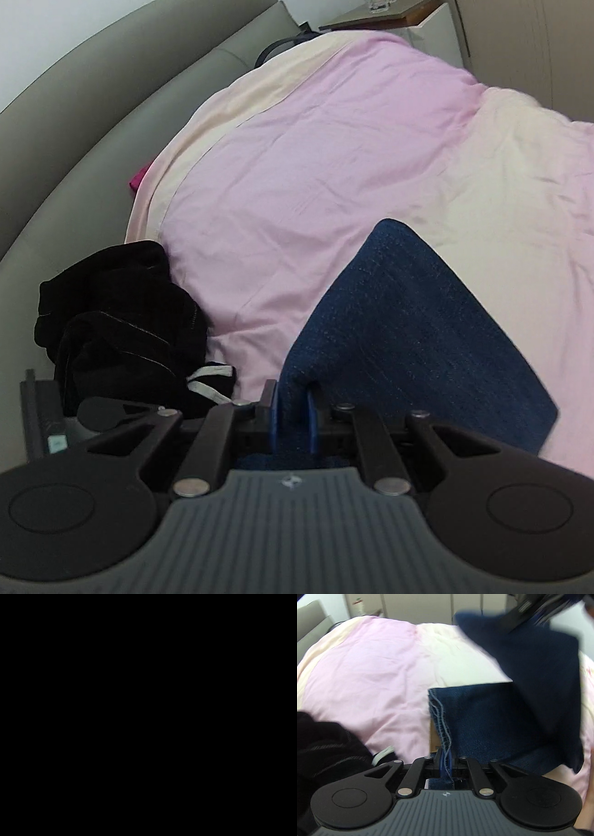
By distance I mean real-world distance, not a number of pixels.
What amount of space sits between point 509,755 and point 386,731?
0.240 m

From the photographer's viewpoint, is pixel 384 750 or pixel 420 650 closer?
pixel 384 750

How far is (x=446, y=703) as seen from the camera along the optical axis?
26.7cm

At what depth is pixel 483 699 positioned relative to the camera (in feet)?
0.924

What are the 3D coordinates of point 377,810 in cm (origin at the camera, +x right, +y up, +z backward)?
(-2.9, -3.8, -4.4)

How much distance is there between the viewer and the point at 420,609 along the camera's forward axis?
1328 millimetres

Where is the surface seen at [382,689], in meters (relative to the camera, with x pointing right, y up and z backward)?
(-0.156, 0.072, -0.308)

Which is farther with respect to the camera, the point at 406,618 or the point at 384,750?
the point at 406,618

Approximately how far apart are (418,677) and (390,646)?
0.683 ft

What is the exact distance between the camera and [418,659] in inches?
16.33

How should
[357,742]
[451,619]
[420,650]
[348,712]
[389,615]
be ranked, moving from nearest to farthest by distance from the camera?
[357,742], [348,712], [420,650], [389,615], [451,619]

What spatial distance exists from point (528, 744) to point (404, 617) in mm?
1874

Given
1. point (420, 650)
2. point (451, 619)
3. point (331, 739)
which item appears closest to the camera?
point (331, 739)

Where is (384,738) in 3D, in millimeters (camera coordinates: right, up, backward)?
(-126, -39, -259)

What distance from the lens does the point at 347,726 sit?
22.9 centimetres

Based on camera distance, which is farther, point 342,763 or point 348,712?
point 348,712

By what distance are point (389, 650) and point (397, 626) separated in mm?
284

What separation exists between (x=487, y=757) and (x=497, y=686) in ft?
0.543

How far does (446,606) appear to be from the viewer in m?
1.362

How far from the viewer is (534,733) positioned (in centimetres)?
24.4

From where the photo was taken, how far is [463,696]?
10.98 inches

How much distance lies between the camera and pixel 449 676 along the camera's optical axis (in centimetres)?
37.0

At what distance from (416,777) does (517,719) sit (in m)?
0.251
